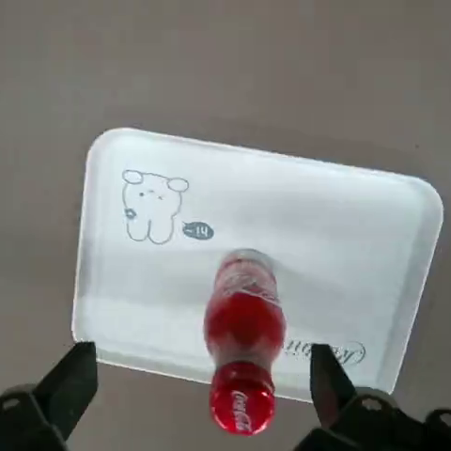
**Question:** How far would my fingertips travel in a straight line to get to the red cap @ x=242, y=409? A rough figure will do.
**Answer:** 29 mm, roughly.

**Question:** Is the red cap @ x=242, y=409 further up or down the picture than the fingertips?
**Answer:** In the picture, the red cap @ x=242, y=409 appears further down.

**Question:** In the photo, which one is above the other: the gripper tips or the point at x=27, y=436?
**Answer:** In the photo, the gripper tips are above the point at x=27, y=436.

